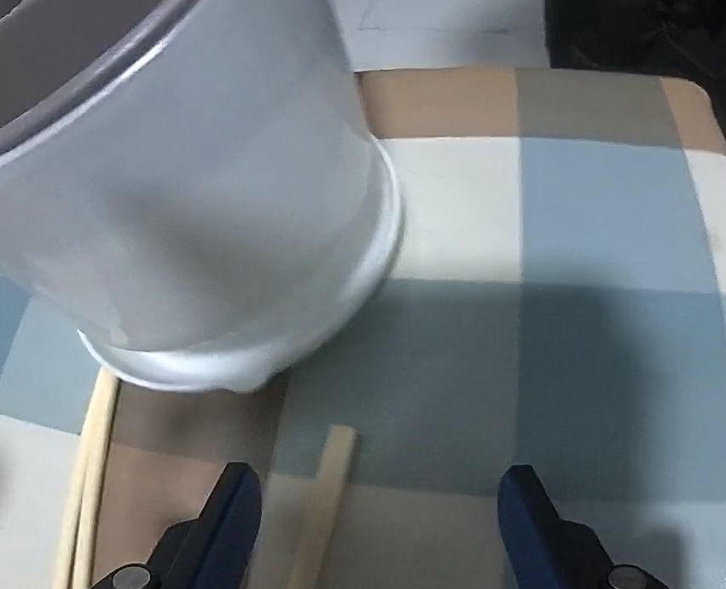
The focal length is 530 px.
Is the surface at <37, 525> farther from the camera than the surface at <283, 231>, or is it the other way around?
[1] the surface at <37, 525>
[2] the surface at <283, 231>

[1]

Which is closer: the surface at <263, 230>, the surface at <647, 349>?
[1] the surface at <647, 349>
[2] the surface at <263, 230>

[2]

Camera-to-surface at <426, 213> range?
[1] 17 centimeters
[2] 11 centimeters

[1]

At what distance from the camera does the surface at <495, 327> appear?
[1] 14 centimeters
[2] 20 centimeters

[1]

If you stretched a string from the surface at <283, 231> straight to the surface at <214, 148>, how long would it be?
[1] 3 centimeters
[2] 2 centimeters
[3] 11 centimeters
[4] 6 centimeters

[1]

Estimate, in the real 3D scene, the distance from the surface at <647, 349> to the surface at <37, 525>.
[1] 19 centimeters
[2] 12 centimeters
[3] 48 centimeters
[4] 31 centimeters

[1]

